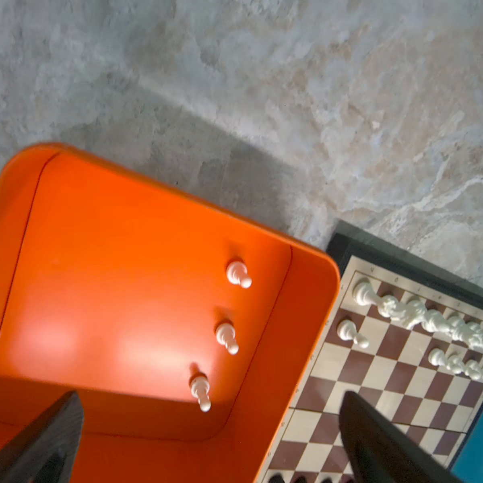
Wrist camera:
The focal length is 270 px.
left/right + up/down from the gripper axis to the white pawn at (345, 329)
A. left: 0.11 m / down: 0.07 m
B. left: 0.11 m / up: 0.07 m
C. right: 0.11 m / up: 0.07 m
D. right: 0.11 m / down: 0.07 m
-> D
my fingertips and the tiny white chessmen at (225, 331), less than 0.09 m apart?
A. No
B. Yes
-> A
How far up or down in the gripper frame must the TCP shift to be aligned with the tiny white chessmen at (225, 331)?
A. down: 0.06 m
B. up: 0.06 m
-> A
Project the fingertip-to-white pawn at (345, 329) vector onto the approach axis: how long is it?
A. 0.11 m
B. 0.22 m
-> A
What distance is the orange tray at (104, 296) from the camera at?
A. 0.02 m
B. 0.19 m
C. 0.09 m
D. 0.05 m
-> B
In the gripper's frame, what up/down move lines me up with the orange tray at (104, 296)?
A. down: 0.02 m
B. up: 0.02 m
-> A
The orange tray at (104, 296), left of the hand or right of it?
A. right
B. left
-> B
